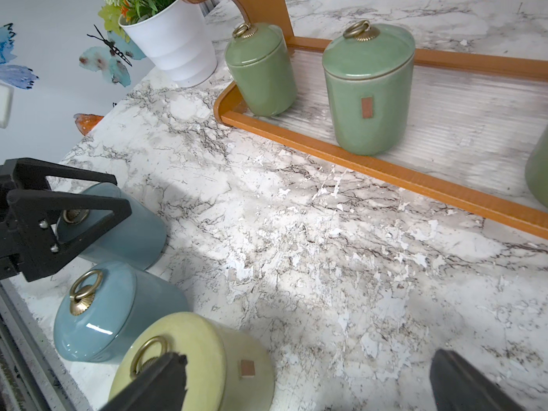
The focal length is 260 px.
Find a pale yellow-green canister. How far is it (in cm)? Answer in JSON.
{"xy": [228, 369], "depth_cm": 15.5}
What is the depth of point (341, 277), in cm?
24.4
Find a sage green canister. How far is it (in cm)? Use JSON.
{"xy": [369, 58], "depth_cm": 21.2}
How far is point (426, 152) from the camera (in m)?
0.279
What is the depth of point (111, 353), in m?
0.202
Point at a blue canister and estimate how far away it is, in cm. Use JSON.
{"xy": [118, 297], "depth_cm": 20.4}
